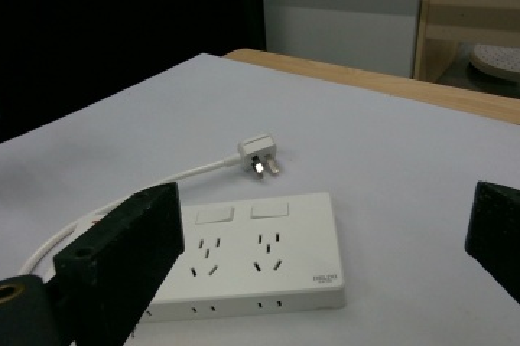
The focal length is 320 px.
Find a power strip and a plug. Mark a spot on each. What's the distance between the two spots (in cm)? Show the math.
Power strip: pixel (259, 267), depth: about 20.8 cm
Plug: pixel (259, 147), depth: about 30.2 cm
Difference in the image plane: about 8.8 cm
Depth difference = 30.2 - 20.8 = 9.4 cm
Total distance = sqrt(difference in the image plane^2 + depth difference^2) = sqrt(8.8^2 + 9.4^2) = 12.9 cm
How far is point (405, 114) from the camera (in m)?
0.372
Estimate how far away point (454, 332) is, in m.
0.186
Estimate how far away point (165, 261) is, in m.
0.082
